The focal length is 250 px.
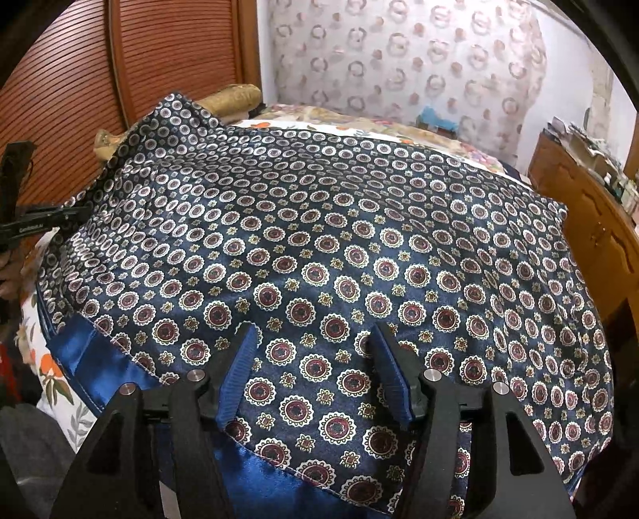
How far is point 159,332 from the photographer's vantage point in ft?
0.375

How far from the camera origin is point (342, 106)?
179.2cm

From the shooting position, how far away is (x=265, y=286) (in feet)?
0.451

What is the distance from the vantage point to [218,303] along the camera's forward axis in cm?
13.0

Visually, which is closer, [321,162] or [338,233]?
[338,233]

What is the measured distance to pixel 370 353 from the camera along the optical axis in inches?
4.39

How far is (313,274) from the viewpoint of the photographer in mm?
141

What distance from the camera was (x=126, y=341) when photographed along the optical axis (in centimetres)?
10.6

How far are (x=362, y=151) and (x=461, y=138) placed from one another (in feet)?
6.295

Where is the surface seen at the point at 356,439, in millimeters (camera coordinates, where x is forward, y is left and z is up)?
(84, -19, -75)

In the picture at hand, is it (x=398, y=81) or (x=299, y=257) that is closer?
(x=299, y=257)

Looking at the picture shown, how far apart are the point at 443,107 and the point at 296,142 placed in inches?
74.62

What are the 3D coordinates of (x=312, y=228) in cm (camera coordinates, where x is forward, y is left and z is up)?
(16.9, 0.1, 2.4)

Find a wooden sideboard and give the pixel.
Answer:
[590, 223]

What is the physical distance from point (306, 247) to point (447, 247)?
3.88 inches

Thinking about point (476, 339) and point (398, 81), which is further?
point (398, 81)

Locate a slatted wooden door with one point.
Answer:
[119, 72]

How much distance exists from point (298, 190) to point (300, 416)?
0.564 ft

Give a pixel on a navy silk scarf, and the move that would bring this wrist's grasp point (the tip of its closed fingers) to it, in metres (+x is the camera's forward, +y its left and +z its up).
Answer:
(359, 248), offset (0.023, -0.028, 0.047)

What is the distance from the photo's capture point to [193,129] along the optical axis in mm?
290
